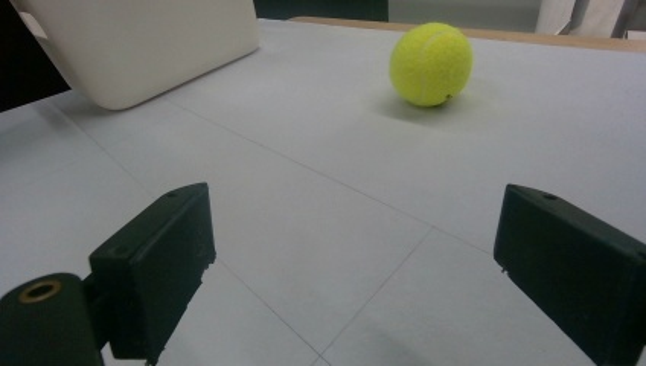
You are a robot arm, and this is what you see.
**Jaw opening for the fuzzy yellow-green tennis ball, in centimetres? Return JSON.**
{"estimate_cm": 6.2}

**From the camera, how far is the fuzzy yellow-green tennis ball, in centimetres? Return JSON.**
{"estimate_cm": 25.0}

